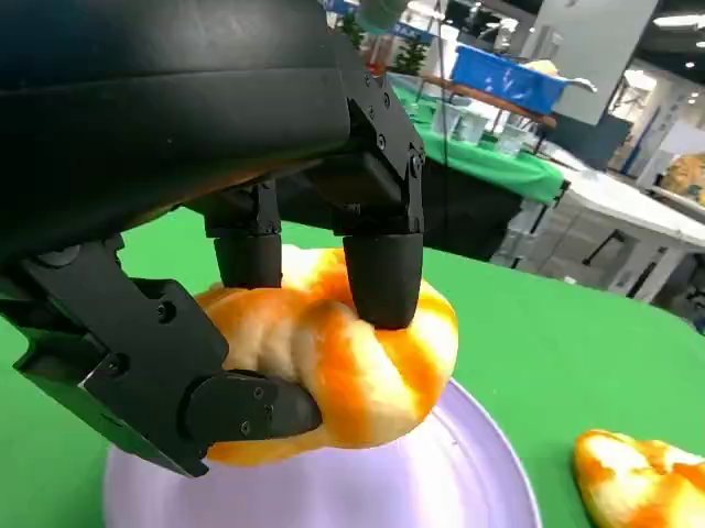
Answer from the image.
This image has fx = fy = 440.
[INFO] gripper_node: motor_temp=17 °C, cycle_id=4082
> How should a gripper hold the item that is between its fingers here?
Gently, without squashing it
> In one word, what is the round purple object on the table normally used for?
Serving
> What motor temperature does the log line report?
The log line reports a motor temperature of 17 °C.
> Relative to the camera, is point x=584, y=327 nearer than point x=592, y=105?
Yes
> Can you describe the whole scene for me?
A black robotic gripper is holding a golden-brown piece of bread over a light purple plate on a green surface. Another piece of bread lies to the right. In the background are more tables, a blue bin and some clear containers in a bright indoor space.
> what is distance of point x=531, y=348 to the camera
Give it in centimeters.
39.1 cm or so.
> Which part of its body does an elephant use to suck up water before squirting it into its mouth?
An elephant uses its trunk to suck up water.
> Which is the more faraway one, point x=521, y=326 or the plate at x=441, y=485?
point x=521, y=326
